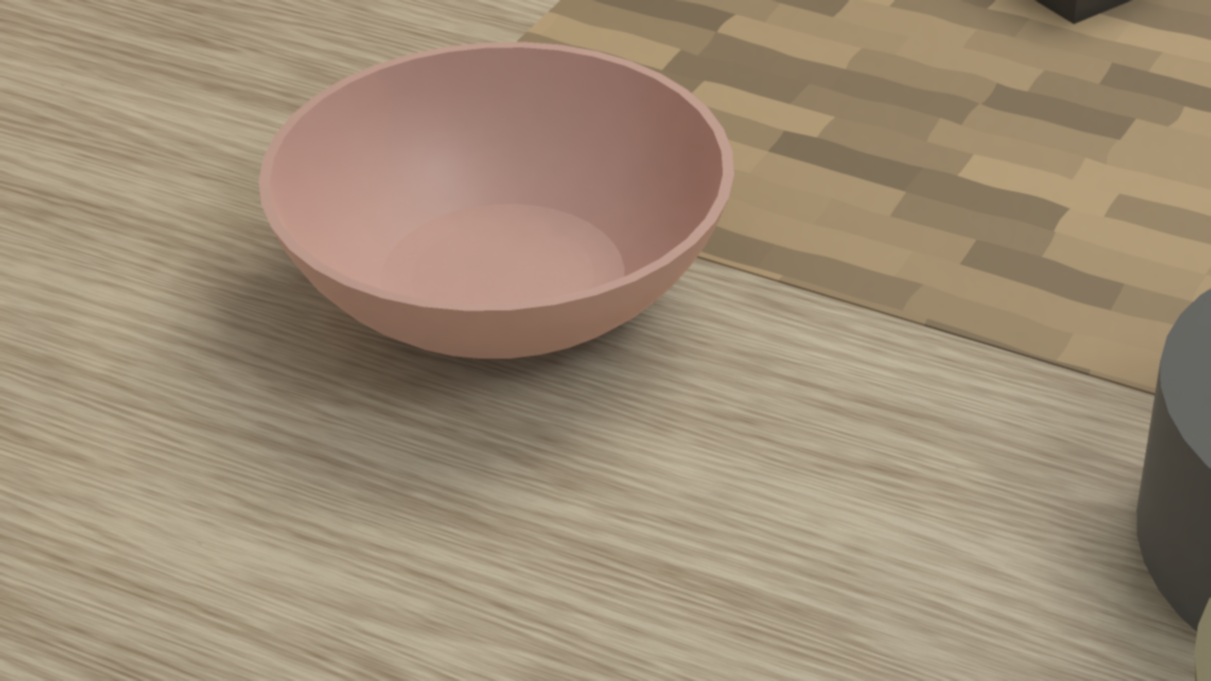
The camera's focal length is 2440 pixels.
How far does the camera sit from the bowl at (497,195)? 71.6 centimeters.
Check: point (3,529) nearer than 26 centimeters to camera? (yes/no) No.
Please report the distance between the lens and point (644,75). 70.1 centimeters.
